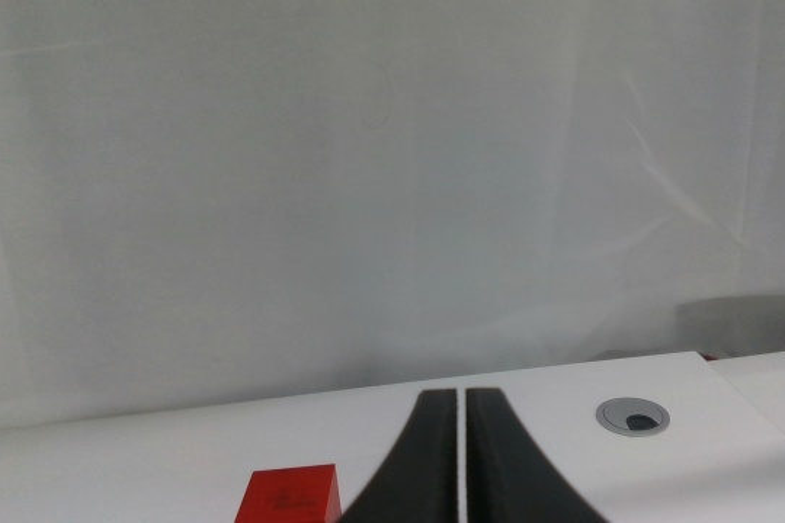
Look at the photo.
Operator: What's the lateral misalignment of the red cube seen at x=288, y=494 relative to the jaws? Answer in a sentence.
Robot: The left-right offset of the red cube seen at x=288, y=494 with respect to the end effector is 95 mm left.
Operator: Distance of the red cube seen at x=288, y=494 from the lens? Answer in a sentence.
Robot: In camera coordinates, the red cube seen at x=288, y=494 has a depth of 382 mm.
